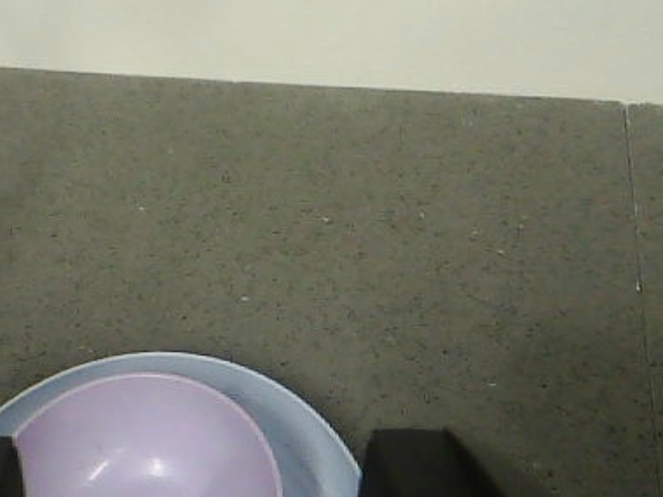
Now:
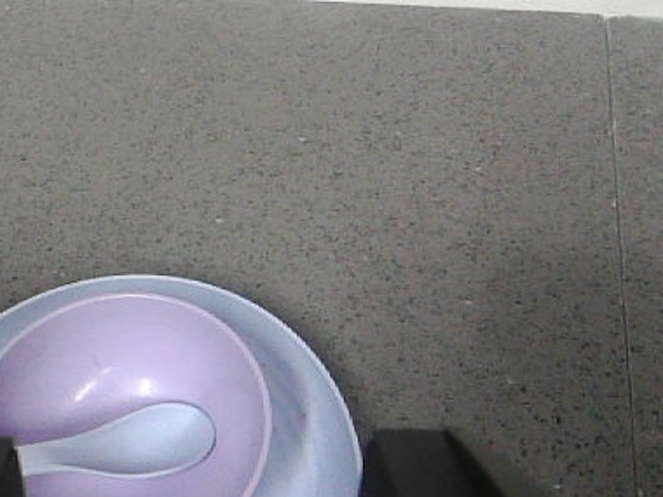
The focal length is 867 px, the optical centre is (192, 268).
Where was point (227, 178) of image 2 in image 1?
[252, 257]
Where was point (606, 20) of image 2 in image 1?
[625, 107]
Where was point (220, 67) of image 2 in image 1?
[246, 148]
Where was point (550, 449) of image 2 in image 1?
out of view
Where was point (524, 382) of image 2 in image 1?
[551, 467]
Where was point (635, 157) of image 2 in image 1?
[658, 242]
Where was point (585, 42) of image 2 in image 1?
[605, 128]
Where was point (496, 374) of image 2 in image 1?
[522, 458]
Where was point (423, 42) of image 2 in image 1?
[444, 126]
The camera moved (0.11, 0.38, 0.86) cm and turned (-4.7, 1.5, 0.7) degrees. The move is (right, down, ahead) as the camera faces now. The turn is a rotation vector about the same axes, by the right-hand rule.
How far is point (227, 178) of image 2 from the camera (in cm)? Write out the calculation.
In image 1: (252, 257)
Lens distortion: small
Corrected for the turn = (252, 257) rotated by (4.7, -1.5, -0.7) degrees = (229, 185)
Parallax in y = 185 - 178 = 7 px, too small to triangulate
Estimated depth ~ 52.5 cm
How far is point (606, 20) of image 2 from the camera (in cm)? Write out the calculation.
In image 1: (625, 107)
Lens distortion: small
Corrected for the turn = (625, 107) rotated by (4.7, -1.5, -0.7) degrees = (602, 29)
Parallax in y = 29 - 20 = 9 px, too small to triangulate
Estimated depth ~ 57.9 cm
